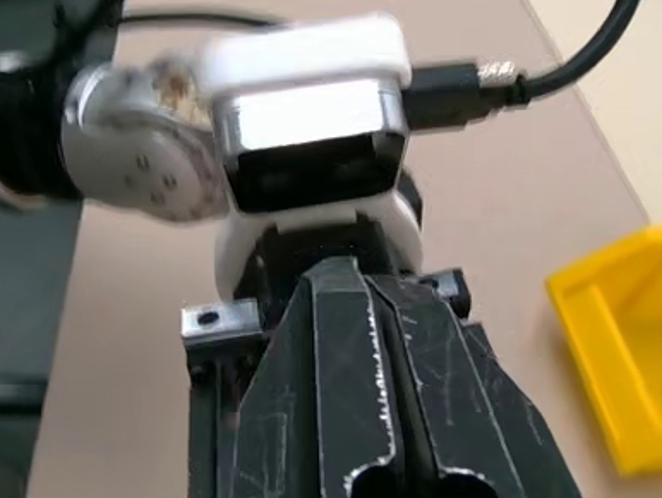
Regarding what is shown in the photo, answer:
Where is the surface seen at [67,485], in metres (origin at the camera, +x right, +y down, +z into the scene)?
(-0.114, 0.102, 0.291)

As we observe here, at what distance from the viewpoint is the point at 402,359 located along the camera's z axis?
0.071m

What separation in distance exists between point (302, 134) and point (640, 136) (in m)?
0.487

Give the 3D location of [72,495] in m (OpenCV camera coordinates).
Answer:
(-0.111, 0.106, 0.289)

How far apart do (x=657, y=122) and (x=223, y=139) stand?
1.718 ft

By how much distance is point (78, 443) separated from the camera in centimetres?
30.3

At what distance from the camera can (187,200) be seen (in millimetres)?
268

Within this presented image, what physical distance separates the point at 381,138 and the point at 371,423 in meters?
0.098

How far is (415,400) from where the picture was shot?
0.216 feet

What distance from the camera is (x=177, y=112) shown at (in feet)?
0.812

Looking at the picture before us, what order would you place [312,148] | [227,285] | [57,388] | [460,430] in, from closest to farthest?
[460,430]
[312,148]
[227,285]
[57,388]

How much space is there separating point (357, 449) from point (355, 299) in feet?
0.065

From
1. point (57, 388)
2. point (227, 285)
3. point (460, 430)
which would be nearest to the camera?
point (460, 430)

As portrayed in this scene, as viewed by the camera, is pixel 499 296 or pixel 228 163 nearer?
pixel 228 163

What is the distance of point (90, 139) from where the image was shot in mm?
265

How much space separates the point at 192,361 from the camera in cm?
17.4

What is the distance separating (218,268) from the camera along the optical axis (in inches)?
8.39

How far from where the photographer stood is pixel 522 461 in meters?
0.061

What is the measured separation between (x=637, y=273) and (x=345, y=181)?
0.264 metres

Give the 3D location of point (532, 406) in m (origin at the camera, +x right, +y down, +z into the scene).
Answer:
(0.020, 0.015, 0.067)

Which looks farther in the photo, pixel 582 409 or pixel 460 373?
pixel 582 409

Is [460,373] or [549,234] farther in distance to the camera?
[549,234]

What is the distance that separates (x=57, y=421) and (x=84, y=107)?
0.145 meters
